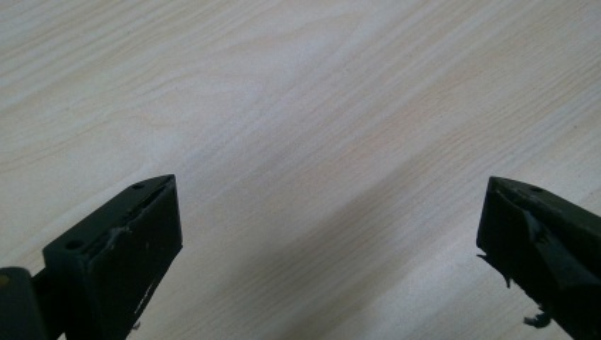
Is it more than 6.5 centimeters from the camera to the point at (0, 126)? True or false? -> True
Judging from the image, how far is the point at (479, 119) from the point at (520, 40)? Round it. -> About 5 centimeters
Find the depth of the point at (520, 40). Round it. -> About 16 centimeters
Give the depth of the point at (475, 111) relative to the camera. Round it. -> About 15 centimeters
